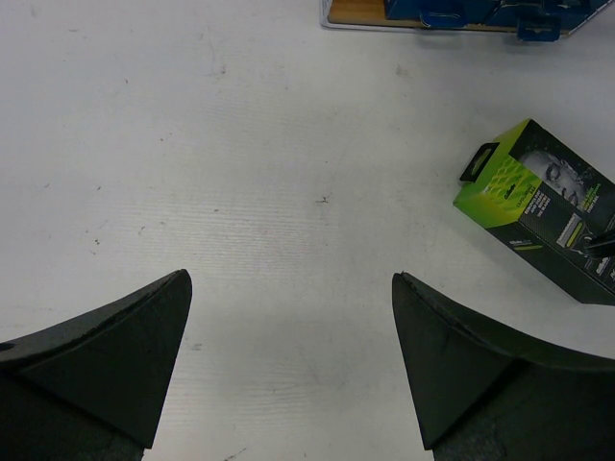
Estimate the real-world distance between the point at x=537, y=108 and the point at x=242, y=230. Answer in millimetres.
~363 mm.
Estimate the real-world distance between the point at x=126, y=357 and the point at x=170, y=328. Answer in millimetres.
~30 mm.
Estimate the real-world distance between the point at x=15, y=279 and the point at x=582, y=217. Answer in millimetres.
~533 mm.
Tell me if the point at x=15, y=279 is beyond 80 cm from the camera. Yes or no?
No.
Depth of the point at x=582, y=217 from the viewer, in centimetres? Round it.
~36 cm.
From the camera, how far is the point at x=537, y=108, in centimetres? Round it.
~43 cm.
